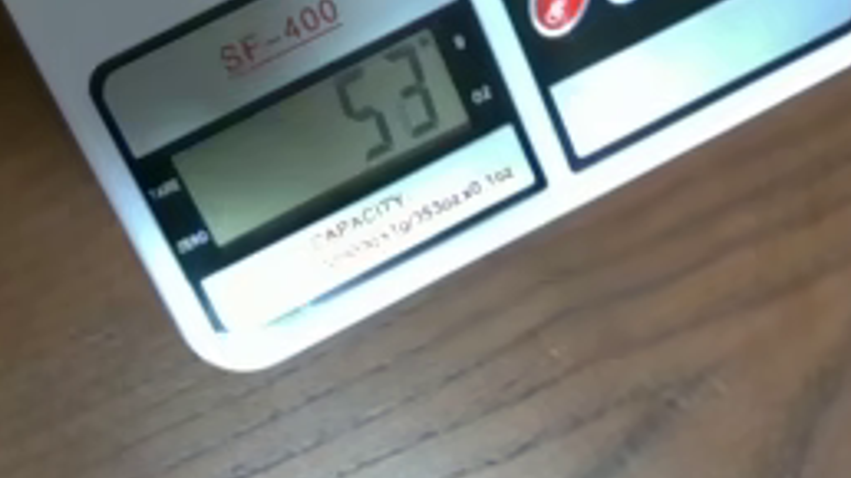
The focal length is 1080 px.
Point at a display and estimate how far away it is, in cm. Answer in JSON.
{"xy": [380, 110], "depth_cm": 19.2}
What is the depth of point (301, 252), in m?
0.195
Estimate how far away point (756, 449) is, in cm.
23.1
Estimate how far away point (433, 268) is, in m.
0.201
